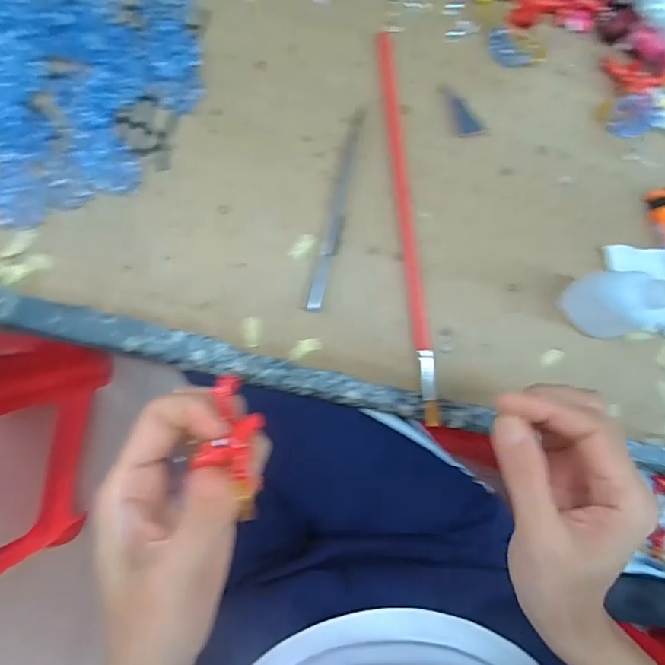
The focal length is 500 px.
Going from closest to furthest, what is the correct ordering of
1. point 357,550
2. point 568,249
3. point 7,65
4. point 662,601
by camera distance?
point 7,65, point 568,249, point 357,550, point 662,601

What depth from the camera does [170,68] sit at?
1.013 ft

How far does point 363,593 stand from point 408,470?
106 mm

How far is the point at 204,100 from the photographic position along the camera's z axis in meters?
0.32

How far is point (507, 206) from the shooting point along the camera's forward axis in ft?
1.12

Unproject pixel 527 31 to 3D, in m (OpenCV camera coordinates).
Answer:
(0.129, -0.199, 0.328)

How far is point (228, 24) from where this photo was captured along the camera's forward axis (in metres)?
0.32

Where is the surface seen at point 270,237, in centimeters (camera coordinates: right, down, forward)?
(-4.0, -6.2, 32.3)

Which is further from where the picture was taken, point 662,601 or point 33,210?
point 662,601

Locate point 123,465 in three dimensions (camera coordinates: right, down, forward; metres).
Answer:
(-0.088, 0.056, 0.210)

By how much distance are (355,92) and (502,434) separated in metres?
0.24

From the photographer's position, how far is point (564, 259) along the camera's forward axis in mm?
341

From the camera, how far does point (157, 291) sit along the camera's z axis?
1.014 feet

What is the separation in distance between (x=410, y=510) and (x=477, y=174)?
0.27 metres

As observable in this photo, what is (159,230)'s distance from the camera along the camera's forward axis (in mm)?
312

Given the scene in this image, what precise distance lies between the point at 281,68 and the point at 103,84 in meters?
0.11

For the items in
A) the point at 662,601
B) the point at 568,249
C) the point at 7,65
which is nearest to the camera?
the point at 7,65

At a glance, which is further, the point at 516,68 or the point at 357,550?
the point at 357,550

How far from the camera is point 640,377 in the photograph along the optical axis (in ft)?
1.16

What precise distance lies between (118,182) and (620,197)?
0.34 m

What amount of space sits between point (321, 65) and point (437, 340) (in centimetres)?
19.8

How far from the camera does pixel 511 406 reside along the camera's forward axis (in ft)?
0.78

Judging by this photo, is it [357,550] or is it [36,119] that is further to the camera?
[357,550]
